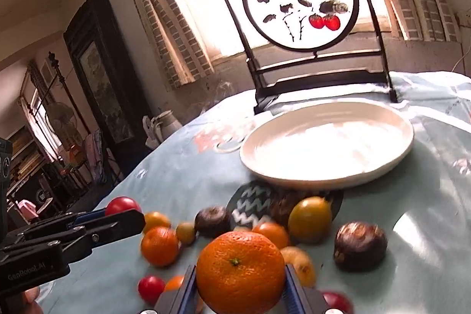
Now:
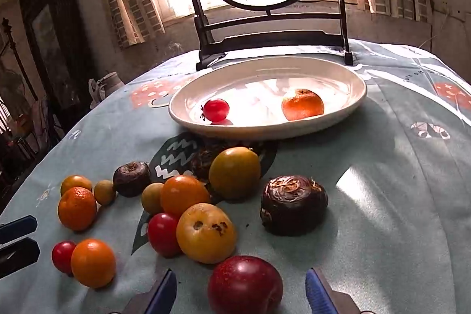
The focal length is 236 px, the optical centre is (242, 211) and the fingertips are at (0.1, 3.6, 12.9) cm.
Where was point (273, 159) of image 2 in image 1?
[340, 206]
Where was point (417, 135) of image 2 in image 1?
[458, 173]
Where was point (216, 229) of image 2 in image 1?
[302, 269]
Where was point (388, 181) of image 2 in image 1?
[435, 221]
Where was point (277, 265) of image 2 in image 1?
[349, 297]
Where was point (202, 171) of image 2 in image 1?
[281, 218]
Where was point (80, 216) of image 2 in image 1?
[164, 253]
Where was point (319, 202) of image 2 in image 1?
[381, 244]
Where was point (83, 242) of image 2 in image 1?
[177, 279]
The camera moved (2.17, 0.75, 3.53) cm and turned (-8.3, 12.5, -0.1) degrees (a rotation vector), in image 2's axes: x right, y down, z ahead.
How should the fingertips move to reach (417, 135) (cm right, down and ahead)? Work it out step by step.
In image 1: (458, 173)
Lens distortion: too large to triangulate
Depth by eye ≈ 18.7 cm
Right of the camera ≈ 18.3 cm
Down from the camera ≈ -7.9 cm
Offset = (right, down, depth) − fingertips = (18.3, -7.9, 18.7) − (0.1, 3.6, 12.9) = (18.2, -11.5, 5.8) cm
Between the fingers? no
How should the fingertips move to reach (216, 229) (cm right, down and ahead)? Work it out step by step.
In image 1: (302, 269)
Lens distortion: too large to triangulate
Depth by eye ≈ 13.6 cm
Right of the camera = (x − centre x) × depth ÷ focal length = (216 − 242) × 13.6 ÷ 236 = -1.5 cm
Down from the camera = (y − centre y) × depth ÷ focal length = (229 − 211) × 13.6 ÷ 236 = 1.0 cm
Offset = (right, down, depth) − fingertips = (-1.5, 1.0, 13.6) − (0.1, 3.6, 12.9) = (-1.6, -2.6, 0.7) cm
Between the fingers? no
